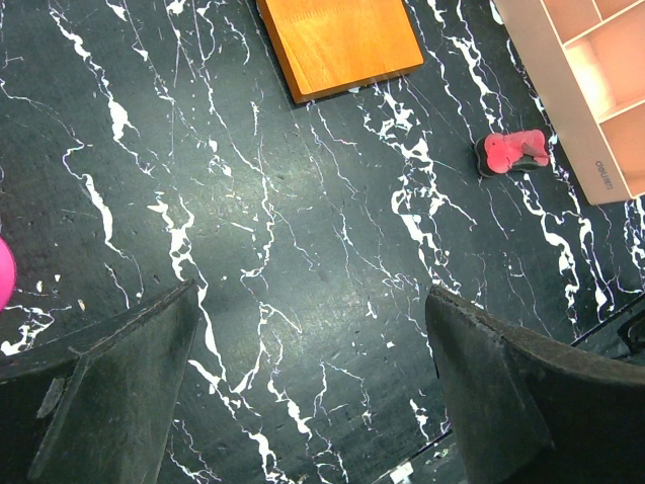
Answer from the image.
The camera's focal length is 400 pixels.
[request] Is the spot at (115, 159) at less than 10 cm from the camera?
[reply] no
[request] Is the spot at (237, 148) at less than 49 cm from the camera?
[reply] yes
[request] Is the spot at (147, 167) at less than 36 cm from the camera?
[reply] yes
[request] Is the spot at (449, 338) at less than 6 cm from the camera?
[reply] no
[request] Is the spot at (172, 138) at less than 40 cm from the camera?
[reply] yes
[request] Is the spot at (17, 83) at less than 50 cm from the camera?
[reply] yes
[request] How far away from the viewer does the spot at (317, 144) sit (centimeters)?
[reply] approximately 32.9 cm
